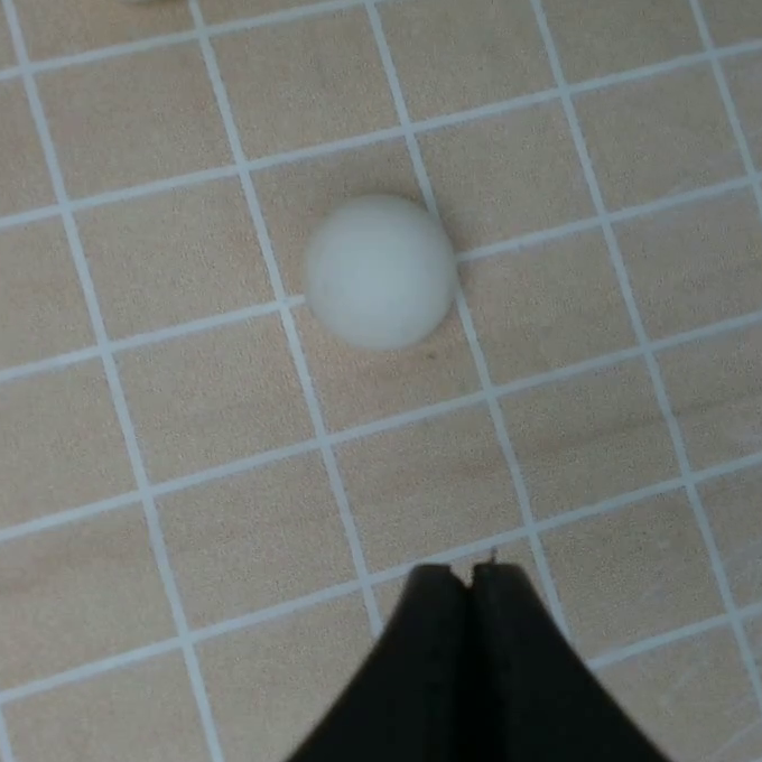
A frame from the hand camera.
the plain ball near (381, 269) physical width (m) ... 0.039
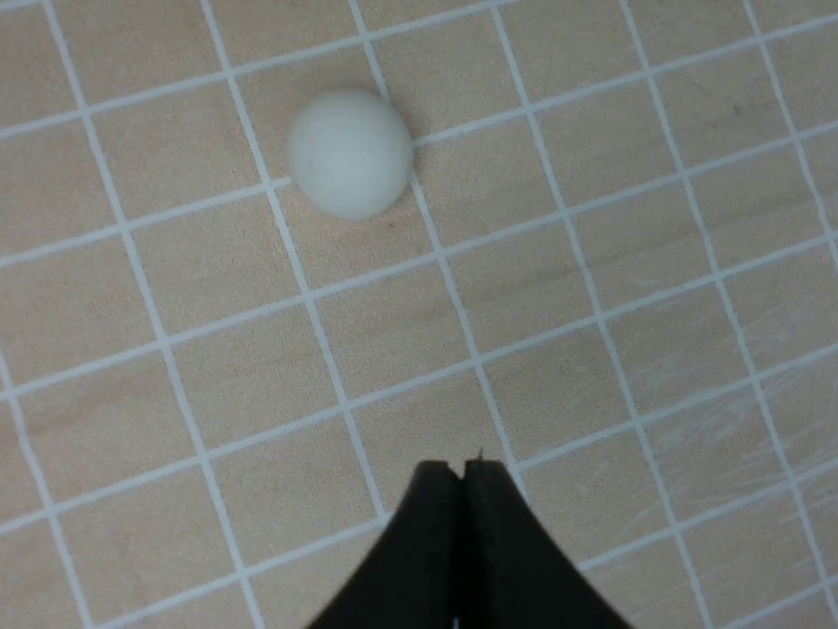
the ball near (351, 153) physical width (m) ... 0.039
